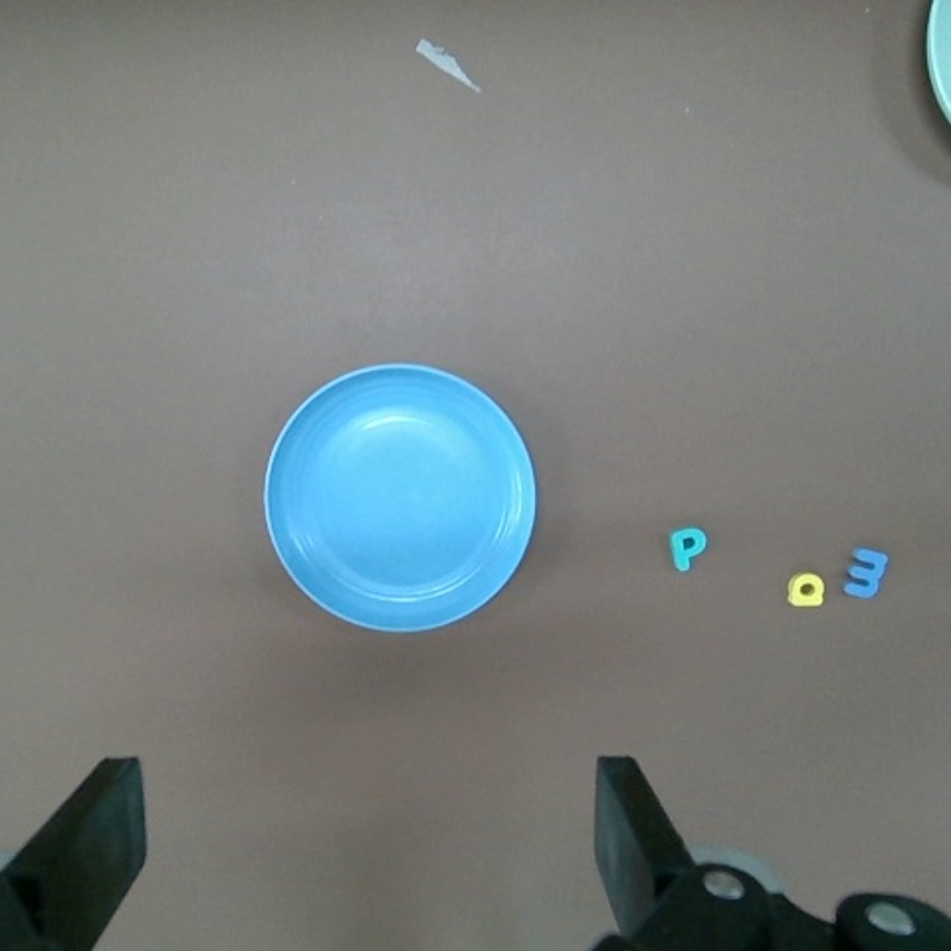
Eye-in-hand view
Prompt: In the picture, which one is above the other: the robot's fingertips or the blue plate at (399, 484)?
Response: the blue plate at (399, 484)

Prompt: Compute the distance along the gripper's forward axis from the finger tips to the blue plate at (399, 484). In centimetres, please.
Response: 41.6 centimetres

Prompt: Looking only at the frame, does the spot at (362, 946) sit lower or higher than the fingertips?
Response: lower

